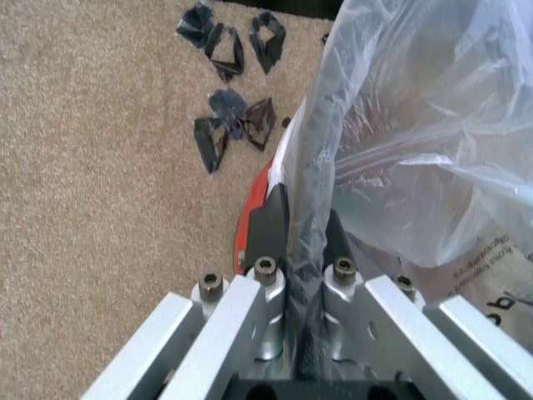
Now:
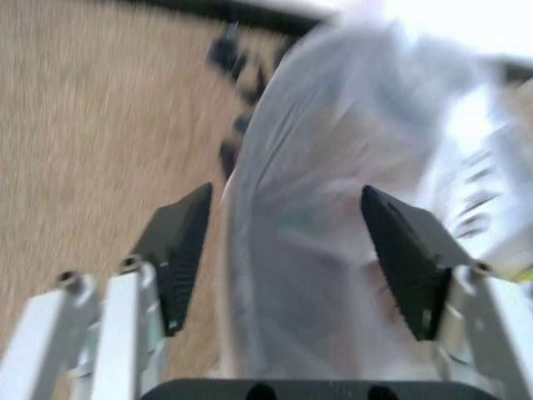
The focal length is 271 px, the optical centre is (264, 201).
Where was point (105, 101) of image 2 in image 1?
[70, 81]
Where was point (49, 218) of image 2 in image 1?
[16, 209]
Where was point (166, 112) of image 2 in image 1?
[137, 90]
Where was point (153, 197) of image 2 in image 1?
[127, 180]
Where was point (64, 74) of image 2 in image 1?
[22, 53]
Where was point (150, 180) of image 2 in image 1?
[123, 163]
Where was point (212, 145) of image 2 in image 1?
[188, 122]
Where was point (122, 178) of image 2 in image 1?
[93, 163]
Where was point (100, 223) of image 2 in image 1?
[72, 211]
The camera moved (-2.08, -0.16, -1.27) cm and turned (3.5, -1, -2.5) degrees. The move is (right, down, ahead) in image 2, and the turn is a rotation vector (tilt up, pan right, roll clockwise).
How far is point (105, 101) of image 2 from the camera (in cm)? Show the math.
In image 1: (70, 81)
Lens distortion: small, but non-square pixels can throw off triangulation
Depth by eye ~ 37.7 cm
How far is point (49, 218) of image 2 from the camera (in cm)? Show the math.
In image 1: (16, 209)
Lens distortion: small
Without the rotation = (16, 209) rotated by (-3.5, 1, 2.5) degrees = (23, 215)
Parallax in x = 23 - 49 = -26 px
Pixels from centre = 23 - 264 = -241 px
Depth = (focal length * move right - pixels from centre * move ahead) / parallax = (271 * (-2.08) - (-241) * (-1.27)) / (-26) = (-563.68 - 306.07) / (-26) = -869.75 / (-26) = 33.5 cm
